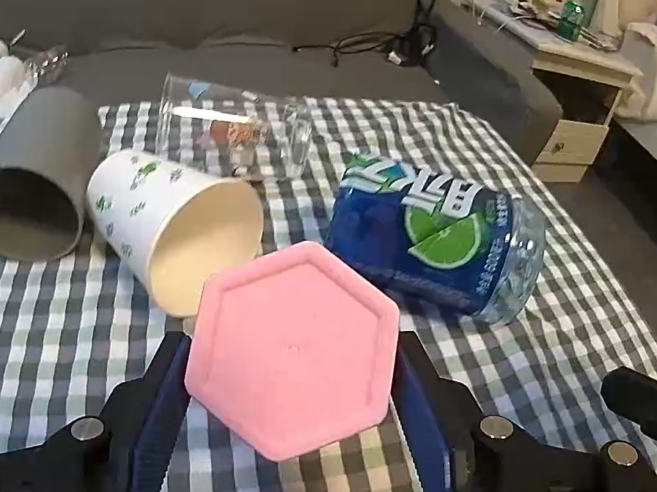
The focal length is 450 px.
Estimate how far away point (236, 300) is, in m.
0.105
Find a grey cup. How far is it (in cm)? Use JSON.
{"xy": [27, 193], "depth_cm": 26.8}
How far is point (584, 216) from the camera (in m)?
1.208
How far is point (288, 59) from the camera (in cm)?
99.1
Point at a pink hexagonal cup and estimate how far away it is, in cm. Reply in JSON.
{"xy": [292, 355], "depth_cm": 9.9}
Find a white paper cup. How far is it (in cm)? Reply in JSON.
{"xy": [178, 223], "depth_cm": 20.2}
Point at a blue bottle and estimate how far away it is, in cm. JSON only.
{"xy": [446, 239], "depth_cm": 21.0}
